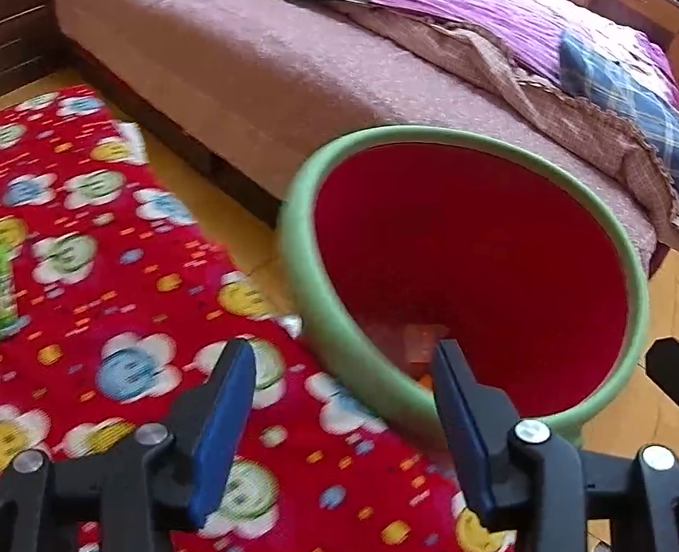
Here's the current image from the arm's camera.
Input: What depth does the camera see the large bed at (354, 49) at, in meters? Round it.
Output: About 0.71 m from the camera.
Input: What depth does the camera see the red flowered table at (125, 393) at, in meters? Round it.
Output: About 0.18 m from the camera.
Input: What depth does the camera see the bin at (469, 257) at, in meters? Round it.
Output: About 0.40 m from the camera.
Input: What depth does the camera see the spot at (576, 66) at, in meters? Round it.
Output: About 0.55 m from the camera.
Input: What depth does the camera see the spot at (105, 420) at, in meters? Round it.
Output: About 0.17 m from the camera.
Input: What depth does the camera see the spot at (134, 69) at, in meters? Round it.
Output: About 0.96 m from the camera.
